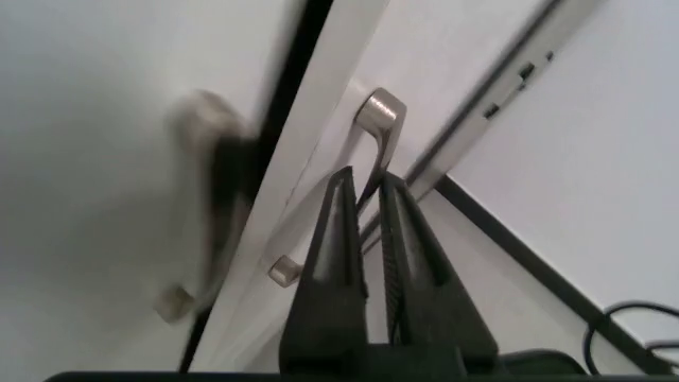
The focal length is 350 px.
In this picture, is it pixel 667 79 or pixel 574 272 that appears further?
pixel 574 272

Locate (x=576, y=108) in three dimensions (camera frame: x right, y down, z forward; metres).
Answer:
(0.508, -0.182, 0.728)

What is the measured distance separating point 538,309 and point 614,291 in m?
0.18

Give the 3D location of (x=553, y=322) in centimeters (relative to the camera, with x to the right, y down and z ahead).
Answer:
(55.6, 33.0, 88.3)

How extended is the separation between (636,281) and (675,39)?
0.53 metres

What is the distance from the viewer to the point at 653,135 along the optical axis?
0.68 m

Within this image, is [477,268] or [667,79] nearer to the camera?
[667,79]

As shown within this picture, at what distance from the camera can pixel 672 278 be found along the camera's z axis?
75.8cm

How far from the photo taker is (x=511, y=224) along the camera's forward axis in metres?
0.92

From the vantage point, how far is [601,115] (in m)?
0.71

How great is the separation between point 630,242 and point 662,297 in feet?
0.45

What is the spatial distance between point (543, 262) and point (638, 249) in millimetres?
199

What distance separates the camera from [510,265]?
946mm

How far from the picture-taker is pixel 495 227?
3.104ft

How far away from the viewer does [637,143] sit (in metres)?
0.70

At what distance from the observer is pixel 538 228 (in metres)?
0.88

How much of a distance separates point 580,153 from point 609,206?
14.1cm

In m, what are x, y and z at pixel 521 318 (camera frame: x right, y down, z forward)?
(0.461, 0.313, 0.861)

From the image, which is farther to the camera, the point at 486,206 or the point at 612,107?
the point at 486,206

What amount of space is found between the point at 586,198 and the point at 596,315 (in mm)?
309

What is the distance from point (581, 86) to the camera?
2.316 feet
